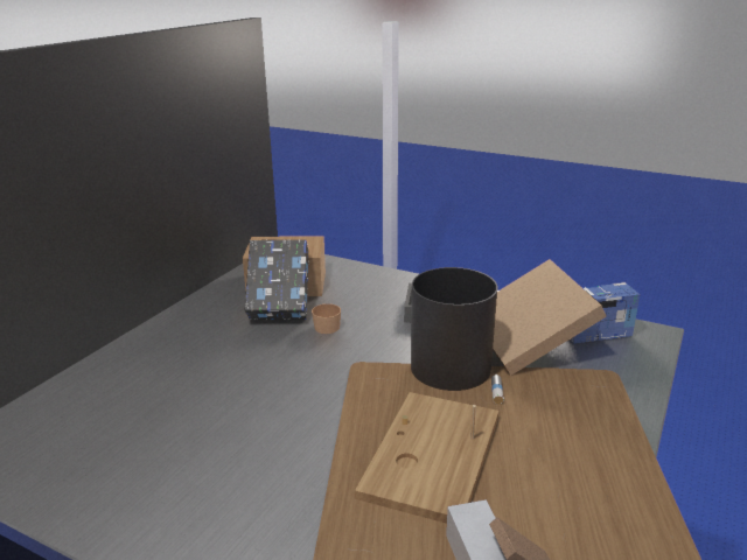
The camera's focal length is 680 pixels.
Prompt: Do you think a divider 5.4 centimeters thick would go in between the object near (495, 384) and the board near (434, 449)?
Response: No

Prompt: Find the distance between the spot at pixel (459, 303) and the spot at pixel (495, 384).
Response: 14.1 centimeters

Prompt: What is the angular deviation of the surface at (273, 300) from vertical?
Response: 49 deg

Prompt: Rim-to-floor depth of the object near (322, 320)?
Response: 2.9 centimeters

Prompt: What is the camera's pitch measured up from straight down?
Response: 64 deg

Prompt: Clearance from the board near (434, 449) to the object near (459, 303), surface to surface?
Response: 3.8 centimeters

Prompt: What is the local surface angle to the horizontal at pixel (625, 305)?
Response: 90 deg

